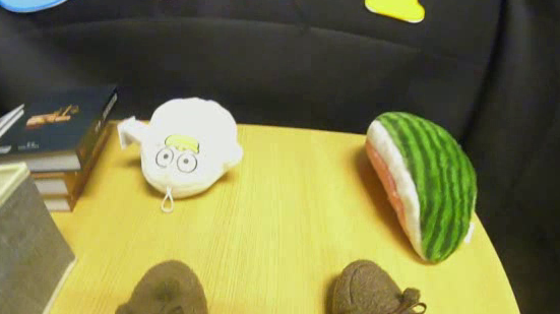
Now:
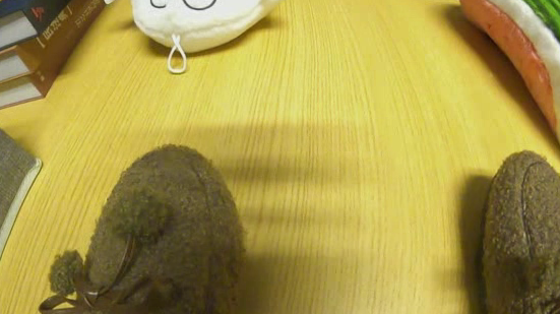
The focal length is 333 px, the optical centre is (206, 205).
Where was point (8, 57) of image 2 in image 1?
[55, 179]
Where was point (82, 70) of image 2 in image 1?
[100, 196]
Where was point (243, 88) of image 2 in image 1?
[206, 225]
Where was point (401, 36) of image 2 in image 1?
[314, 184]
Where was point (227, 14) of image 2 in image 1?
[202, 177]
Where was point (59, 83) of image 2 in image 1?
[82, 203]
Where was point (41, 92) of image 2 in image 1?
[69, 207]
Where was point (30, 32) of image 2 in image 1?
[77, 166]
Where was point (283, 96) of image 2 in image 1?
[230, 231]
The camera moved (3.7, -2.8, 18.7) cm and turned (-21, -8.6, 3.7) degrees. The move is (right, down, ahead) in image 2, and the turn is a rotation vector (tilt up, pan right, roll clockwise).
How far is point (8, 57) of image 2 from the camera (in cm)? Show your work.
Match in image 1: (55, 179)
Lens distortion: too large to triangulate
Depth by eye ≈ 26.3 cm
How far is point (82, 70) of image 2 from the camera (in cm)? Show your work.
Match in image 1: (100, 196)
Lens distortion: too large to triangulate
Depth by eye ≈ 35.3 cm
